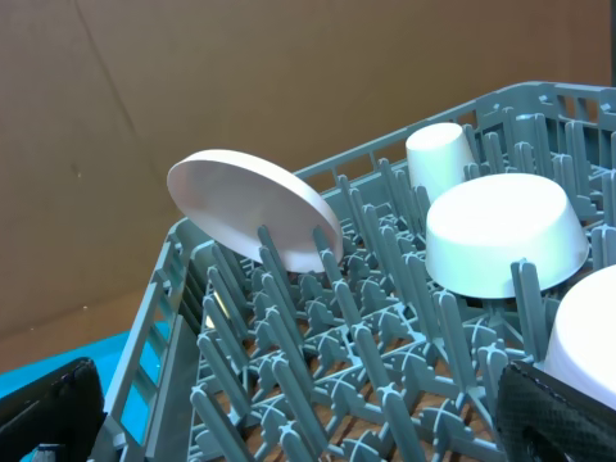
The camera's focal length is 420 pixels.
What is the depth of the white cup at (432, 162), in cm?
40.0
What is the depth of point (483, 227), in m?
0.294
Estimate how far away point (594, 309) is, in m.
0.204
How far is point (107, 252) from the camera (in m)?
0.633
